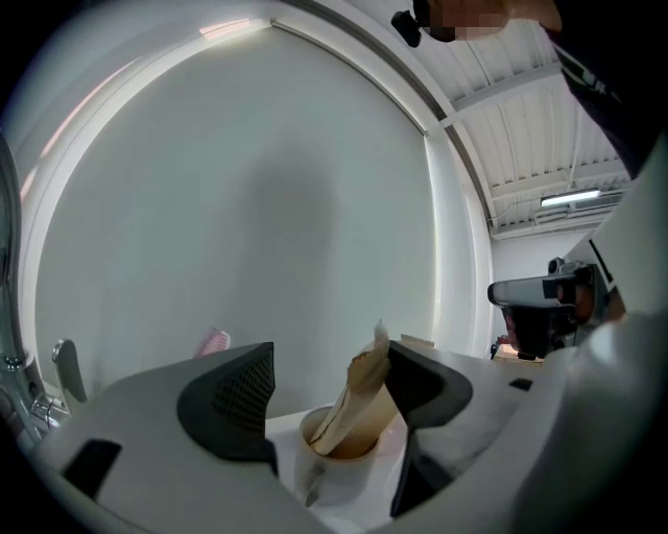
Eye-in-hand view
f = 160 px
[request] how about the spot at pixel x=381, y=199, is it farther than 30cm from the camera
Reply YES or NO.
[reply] YES
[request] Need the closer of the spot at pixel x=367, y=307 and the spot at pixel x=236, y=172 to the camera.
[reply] The spot at pixel x=236, y=172
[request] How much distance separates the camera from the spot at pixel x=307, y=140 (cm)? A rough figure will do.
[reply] About 41cm
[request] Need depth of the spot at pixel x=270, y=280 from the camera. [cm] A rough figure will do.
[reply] About 32cm
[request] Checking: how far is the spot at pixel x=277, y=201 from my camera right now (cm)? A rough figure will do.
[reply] About 34cm
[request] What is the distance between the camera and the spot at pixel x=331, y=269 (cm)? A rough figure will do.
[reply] About 42cm
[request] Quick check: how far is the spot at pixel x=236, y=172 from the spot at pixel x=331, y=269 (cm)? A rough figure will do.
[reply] About 33cm
